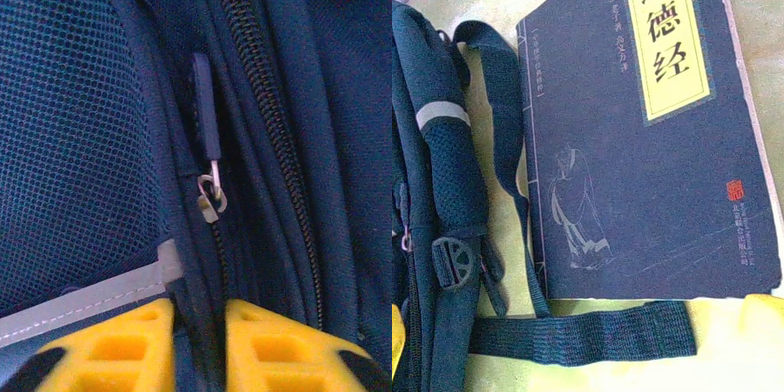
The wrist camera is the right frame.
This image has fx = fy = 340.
**Question:** Do you need to move left to be aligned with the dark book at (649, 174)?
A: Yes B: No
**Answer:** B

**Question:** What about the strap at (578, 331), within 4 cm of the jaw tips?
A: Yes B: No
**Answer:** B

**Question:** Compute the distance along the gripper's forward axis from the finger tips to the dark book at (649, 174). Round it.
**Answer:** 7 cm

